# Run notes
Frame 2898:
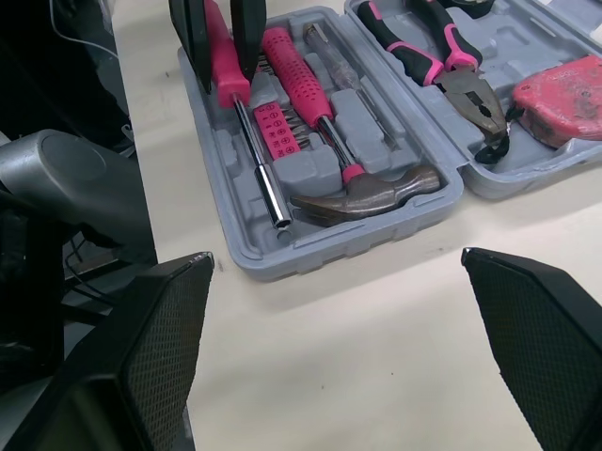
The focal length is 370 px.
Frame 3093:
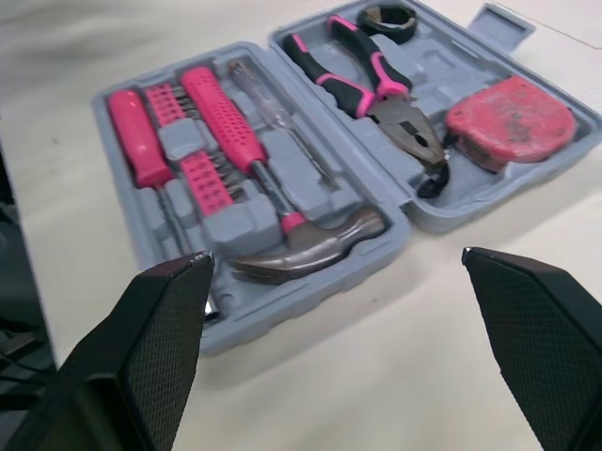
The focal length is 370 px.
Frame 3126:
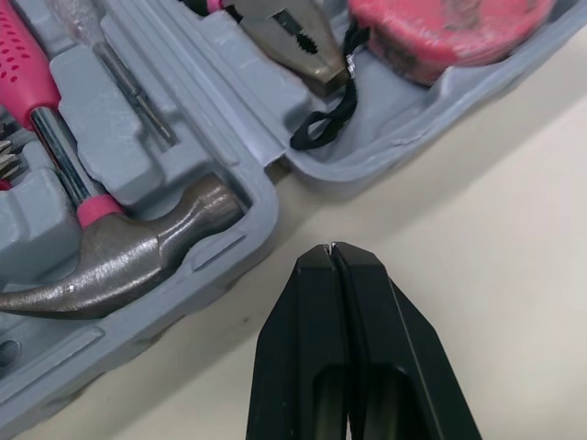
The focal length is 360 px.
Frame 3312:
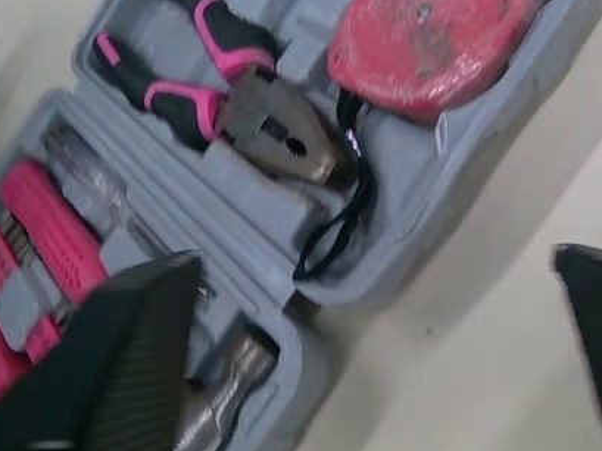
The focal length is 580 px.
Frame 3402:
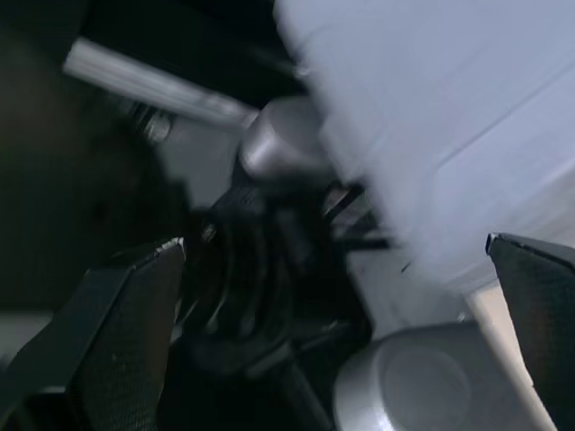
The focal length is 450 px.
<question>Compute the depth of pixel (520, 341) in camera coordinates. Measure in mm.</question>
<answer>91 millimetres</answer>
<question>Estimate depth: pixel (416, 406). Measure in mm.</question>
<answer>278 millimetres</answer>
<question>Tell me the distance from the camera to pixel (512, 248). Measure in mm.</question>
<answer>92 millimetres</answer>
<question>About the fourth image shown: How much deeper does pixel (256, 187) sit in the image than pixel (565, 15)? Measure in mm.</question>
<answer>51 millimetres</answer>
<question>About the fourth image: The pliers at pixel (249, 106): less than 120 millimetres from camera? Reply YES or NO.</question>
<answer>NO</answer>
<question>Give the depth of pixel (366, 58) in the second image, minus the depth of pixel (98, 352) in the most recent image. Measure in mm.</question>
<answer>196 millimetres</answer>
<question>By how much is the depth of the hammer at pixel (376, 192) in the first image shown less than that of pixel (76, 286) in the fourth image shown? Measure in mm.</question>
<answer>31 millimetres</answer>
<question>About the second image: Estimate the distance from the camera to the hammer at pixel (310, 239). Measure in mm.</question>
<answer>183 millimetres</answer>
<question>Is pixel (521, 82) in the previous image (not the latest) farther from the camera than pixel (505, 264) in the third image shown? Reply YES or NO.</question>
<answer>YES</answer>
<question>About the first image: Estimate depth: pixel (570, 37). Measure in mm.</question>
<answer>245 millimetres</answer>
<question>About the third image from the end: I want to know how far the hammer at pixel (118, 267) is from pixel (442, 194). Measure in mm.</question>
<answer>101 millimetres</answer>
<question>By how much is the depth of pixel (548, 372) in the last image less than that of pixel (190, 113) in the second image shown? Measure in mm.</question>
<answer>165 millimetres</answer>
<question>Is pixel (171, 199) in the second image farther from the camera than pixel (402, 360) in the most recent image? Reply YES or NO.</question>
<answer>NO</answer>
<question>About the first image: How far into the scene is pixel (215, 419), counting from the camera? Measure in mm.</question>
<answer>153 millimetres</answer>
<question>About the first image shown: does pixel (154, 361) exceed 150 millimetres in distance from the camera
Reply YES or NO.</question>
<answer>NO</answer>
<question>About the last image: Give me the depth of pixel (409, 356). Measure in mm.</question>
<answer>296 millimetres</answer>
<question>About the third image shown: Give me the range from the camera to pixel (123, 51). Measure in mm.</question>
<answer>134 millimetres</answer>
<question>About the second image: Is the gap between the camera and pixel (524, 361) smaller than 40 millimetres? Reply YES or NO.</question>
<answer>NO</answer>
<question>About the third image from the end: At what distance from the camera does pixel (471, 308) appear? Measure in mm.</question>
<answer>106 millimetres</answer>
